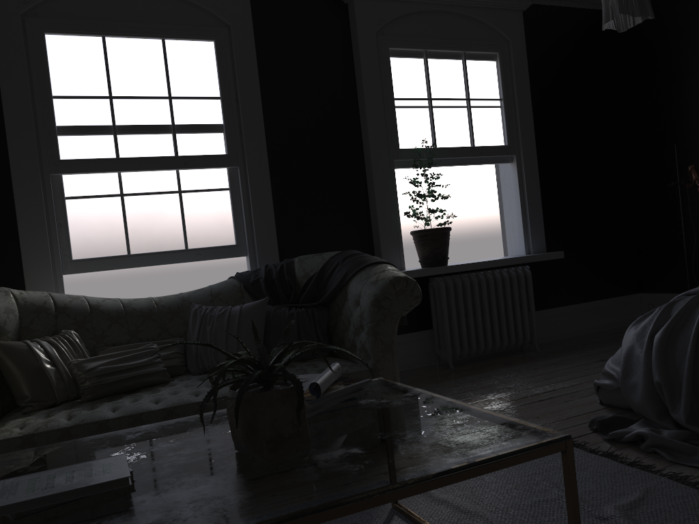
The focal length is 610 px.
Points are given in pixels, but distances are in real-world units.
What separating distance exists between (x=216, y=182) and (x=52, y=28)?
5.12 ft

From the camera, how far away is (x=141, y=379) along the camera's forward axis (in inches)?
138

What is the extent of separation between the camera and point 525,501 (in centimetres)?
249

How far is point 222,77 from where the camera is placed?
4798 mm

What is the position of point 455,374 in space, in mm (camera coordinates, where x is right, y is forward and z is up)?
(893, 5091, -848)

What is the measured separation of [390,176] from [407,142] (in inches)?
15.5

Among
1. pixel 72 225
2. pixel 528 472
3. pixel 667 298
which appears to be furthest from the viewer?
pixel 667 298

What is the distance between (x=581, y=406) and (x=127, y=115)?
378 centimetres

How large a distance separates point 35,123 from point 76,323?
1.54 m

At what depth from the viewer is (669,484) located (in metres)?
2.51

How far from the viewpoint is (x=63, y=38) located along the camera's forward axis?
14.3 feet

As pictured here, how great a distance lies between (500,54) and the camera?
5.90m

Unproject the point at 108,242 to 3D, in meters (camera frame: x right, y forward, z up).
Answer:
(-1.80, 4.51, 0.24)

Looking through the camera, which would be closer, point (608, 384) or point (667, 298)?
point (608, 384)

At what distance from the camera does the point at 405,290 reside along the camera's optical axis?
143 inches

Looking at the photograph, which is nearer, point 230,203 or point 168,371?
point 168,371

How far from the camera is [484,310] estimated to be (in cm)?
547

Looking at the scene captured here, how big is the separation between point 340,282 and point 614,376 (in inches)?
68.4

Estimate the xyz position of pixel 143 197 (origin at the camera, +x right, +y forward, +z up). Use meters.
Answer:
(-1.58, 4.62, 0.58)

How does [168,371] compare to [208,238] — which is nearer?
[168,371]

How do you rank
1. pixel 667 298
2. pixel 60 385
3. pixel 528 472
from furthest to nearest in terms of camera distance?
pixel 667 298, pixel 60 385, pixel 528 472

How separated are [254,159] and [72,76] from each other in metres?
1.43

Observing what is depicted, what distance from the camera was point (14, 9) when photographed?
419 cm
